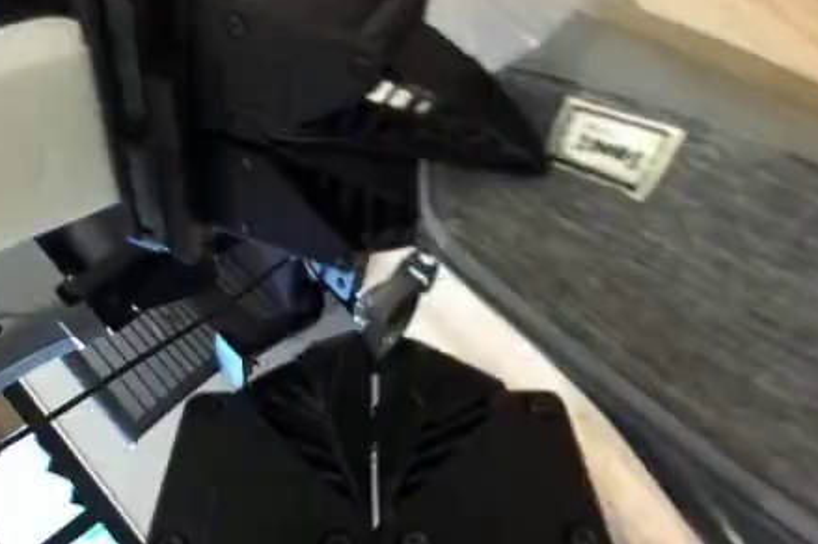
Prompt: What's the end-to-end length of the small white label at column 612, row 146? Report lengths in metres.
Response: 0.033 m

